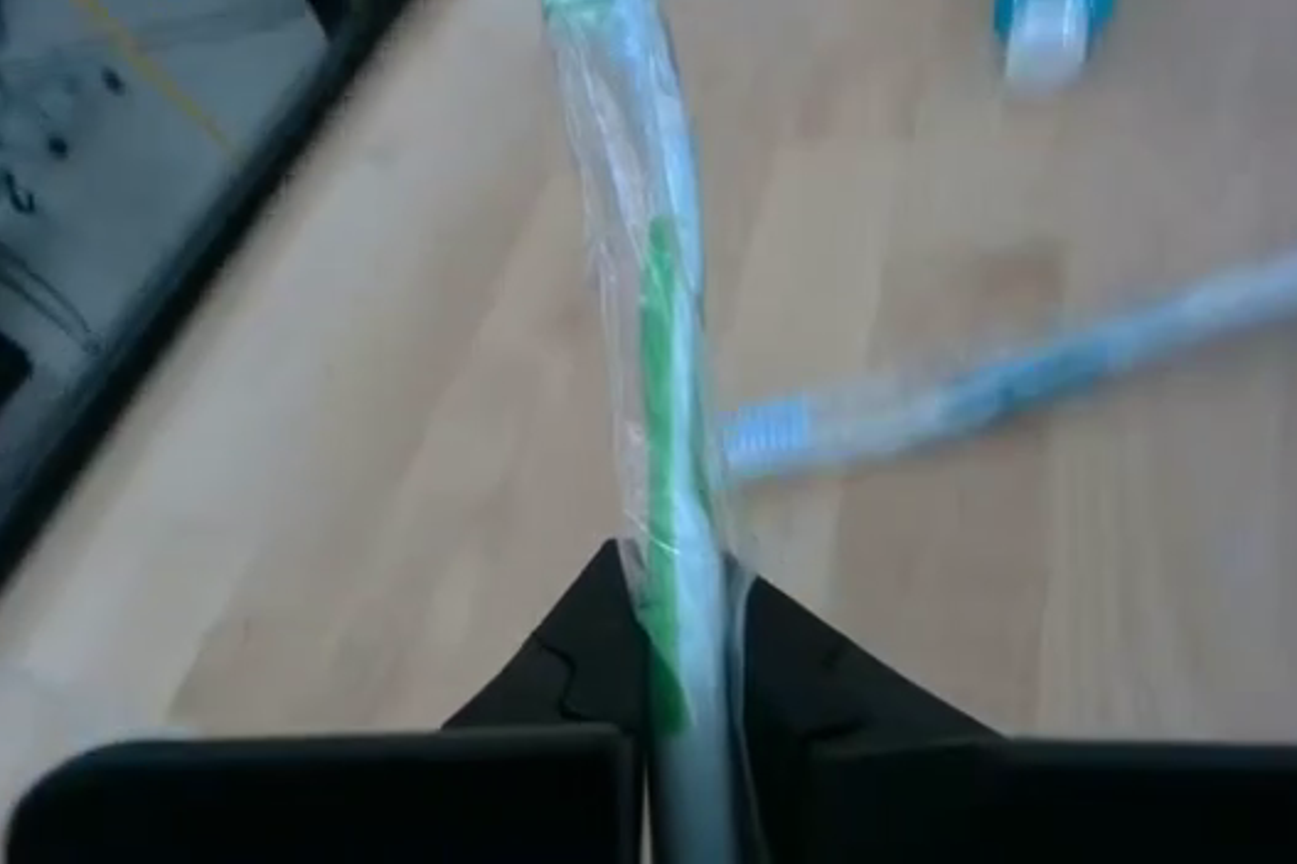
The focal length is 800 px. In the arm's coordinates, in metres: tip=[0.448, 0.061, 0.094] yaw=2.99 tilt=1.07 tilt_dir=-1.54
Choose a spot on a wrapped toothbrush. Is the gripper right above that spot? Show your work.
Wrapped toothbrush: at (673, 624)
Where the gripper would land: (765, 764)
Offset right in the picture ≈ 0.006 m (measured in the arm's xy plane; from this camera angle, the point appears left of the landing spot)
Offset up in the picture ≈ -0.019 m (measured in the arm's xy plane; from this camera angle, the point appears above the landing spot)
Picture right, in the arm's axes = (cos(yaw), sin(yaw)) = (cos(2.99), sin(2.99)) = (-0.989, 0.151)
Picture up, in the arm's axes = (-sin(yaw), cos(yaw)) = (-0.151, -0.989)
Move = offset right * picture right + offset up * picture up = 0.006 * (-0.989, 0.151) + (-0.019) * (-0.151, -0.989) = (-0.003, 0.020) m
New position = tip + move = (0.448, 0.061) + (-0.003, 0.020) = (0.445, 0.081) m
Distance to move = sqrt((-0.003)^2 + 0.020^2) = 0.02022 m
Lined up (within 0.02 m)? 0.02022 >= 0.02, so no
